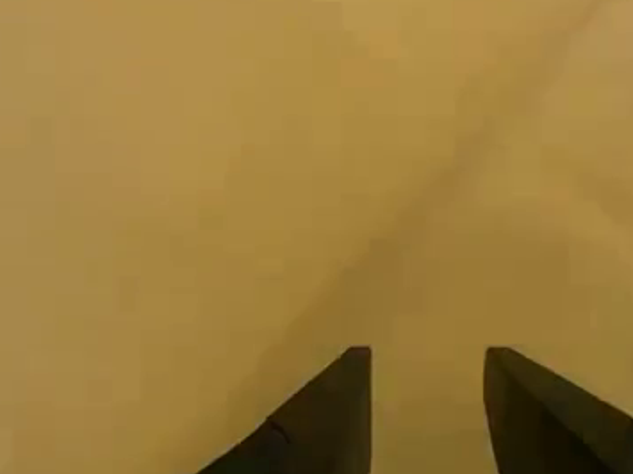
Find the distance between the spot at (152, 9) and the camera. I need it in mm. Use a full sentence. Measured from the camera, the spot at (152, 9) is 149 mm away.
Find the distance between the spot at (300, 202) and the camera. I need it in mm. Use a full sentence. Measured from the camera, the spot at (300, 202) is 135 mm away.
Find the distance between the spot at (152, 232) and the camera. I need it in mm. Use a full sentence. Measured from the camera, the spot at (152, 232) is 137 mm away.
Find the distance between the spot at (386, 350) and the camera. I need it in mm. Use a full sentence. Measured from the camera, the spot at (386, 350) is 125 mm away.
Find the distance between the spot at (437, 380) and the camera. I need it in mm. Use a full sentence. Measured from the camera, the spot at (437, 380) is 123 mm away.
